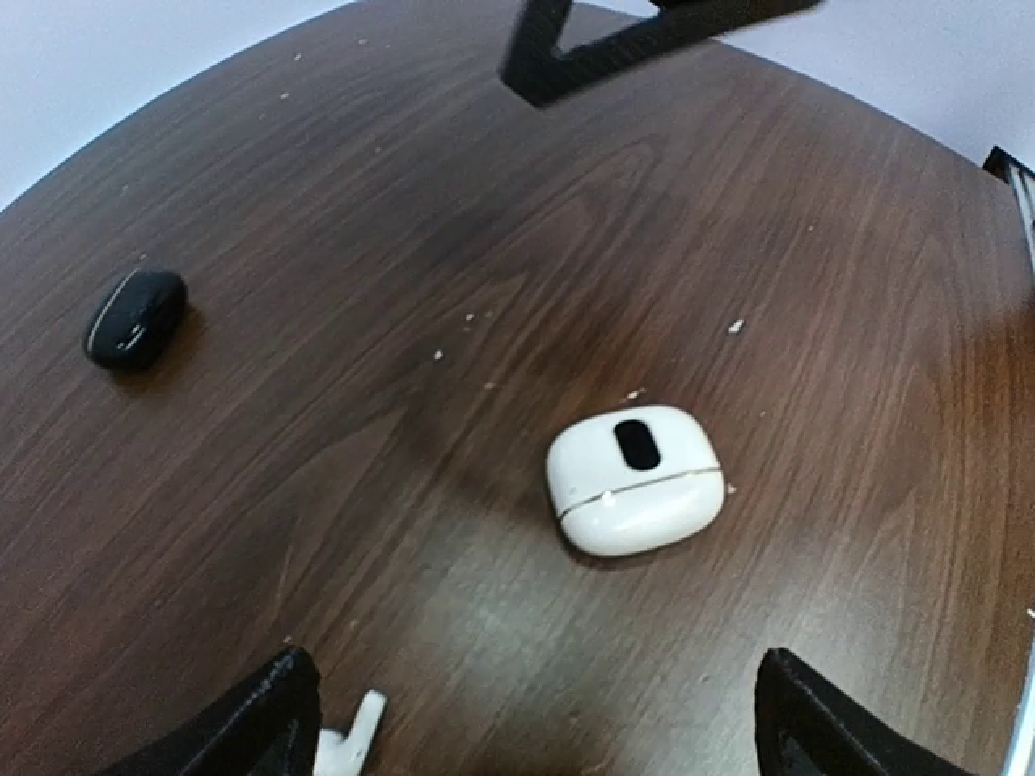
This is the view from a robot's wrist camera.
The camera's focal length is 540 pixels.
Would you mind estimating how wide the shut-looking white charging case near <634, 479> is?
About 54 mm
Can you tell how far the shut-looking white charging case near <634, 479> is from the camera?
About 156 mm
